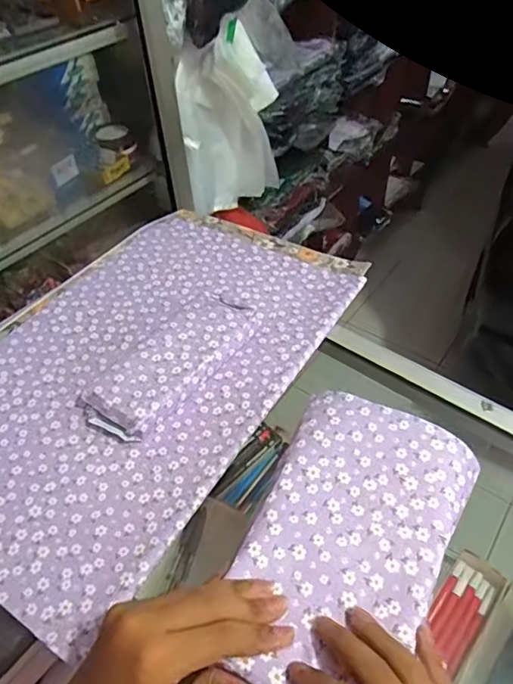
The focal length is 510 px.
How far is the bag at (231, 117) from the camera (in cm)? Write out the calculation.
Endpoints: (226, 18), (256, 197)
Actual span ~ 33.4 cm
Apparent span = sqrt((256 - 226)**2 + (197 - 18)**2) = 181 px
Distance = focal length * actual span / apparent span = 510 * 33.4 / 181 = 94.1 cm
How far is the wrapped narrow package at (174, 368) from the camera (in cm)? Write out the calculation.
Endpoints: (95, 428), (237, 303)
Actual span ~ 20.3 cm
Apparent span = sqrt((237 - 95)**2 + (428 - 303)**2) = 189 px
Distance = focal length * actual span / apparent span = 510 * 20.3 / 189 = 54.8 cm
